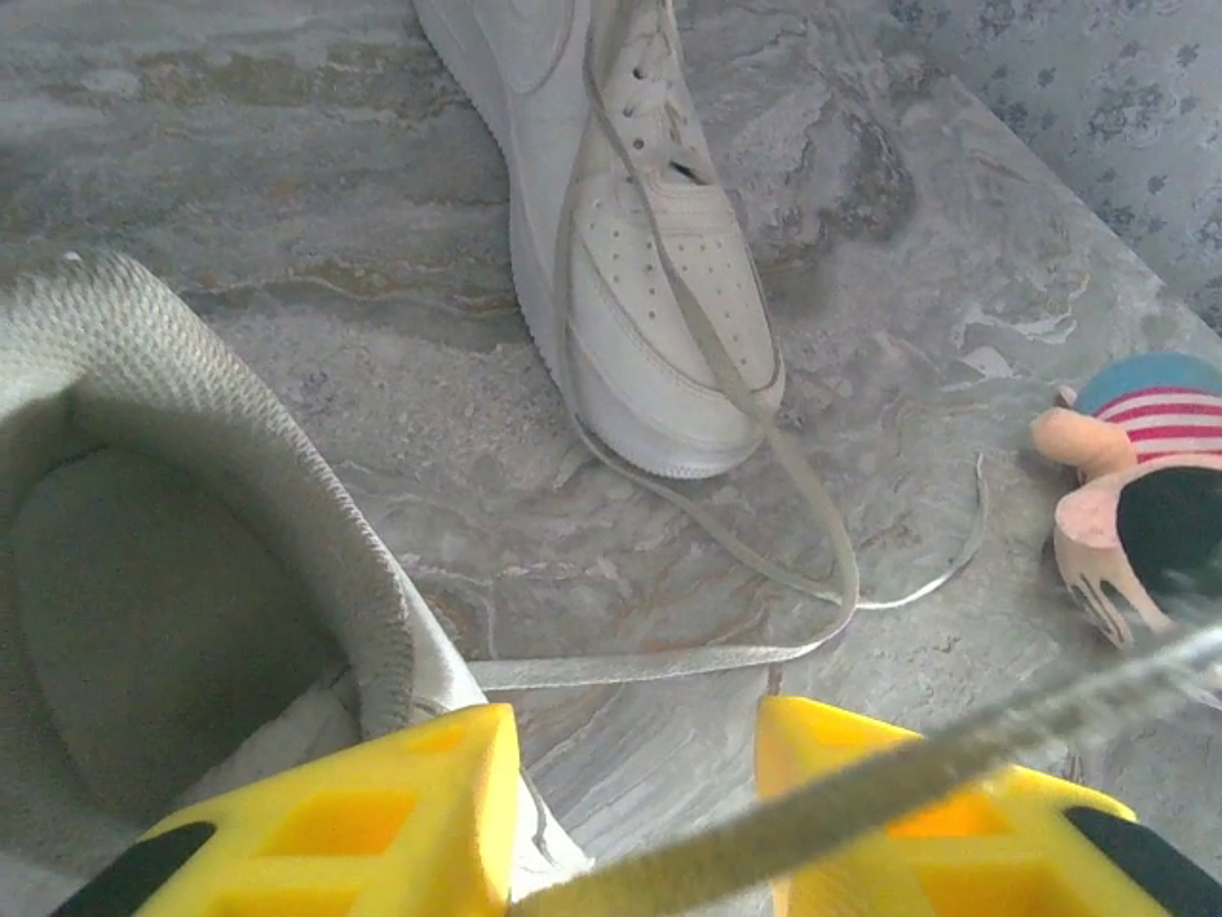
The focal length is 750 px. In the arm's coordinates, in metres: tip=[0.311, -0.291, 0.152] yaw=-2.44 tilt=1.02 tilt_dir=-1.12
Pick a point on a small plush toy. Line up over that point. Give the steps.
Small plush toy: pixel (1138, 530)
Going straight down, the gripper lands at: (439, 820)
Gap right in the picture ≈ 0.241 m
Gap up in the picture ≈ 0.104 m
Picture right, in the arm's axes = (cos(yaw), sin(yaw)) = (cos(-2.44), sin(-2.44)) = (-0.764, -0.645)
Picture up, in the arm's axes = (-sin(yaw), cos(yaw)) = (0.645, -0.764)
Move = gap right · picture right + gap up · picture up = 0.241 · (-0.764, -0.645) + 0.104 · (0.645, -0.764) = (-0.117, -0.235) m
Target = tip + move = (0.311, -0.291) + (-0.117, -0.235) = (0.194, -0.526) m
Length of the move = √((-0.117)² + (-0.235)²) = 0.263 m
Lined up already (within 0.02 m)? 0.263 ≥ 0.02, so no
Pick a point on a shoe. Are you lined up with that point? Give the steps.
Shoe: pixel (634, 373)
Going straight down, the gripper lands at: (439, 820)
Gap right in the picture ≈ 0.039 m
Gap up in the picture ≈ 0.130 m
Picture right, in the arm's axes = (cos(yaw), sin(yaw)) = (cos(-2.44), sin(-2.44)) = (-0.764, -0.645)
Picture up, in the arm's axes = (-sin(yaw), cos(yaw)) = (0.645, -0.764)
Move = gap right · picture right + gap up · picture up = 0.039 · (-0.764, -0.645) + 0.130 · (0.645, -0.764) = (0.054, -0.124) m
Target = tip + move = (0.311, -0.291) + (0.054, -0.124) = (0.365, -0.415) m
Length of the move = √(0.054² + (-0.124)²) = 0.135 m
Lined up (within 0.02 m)? 0.135 ≥ 0.02, so no
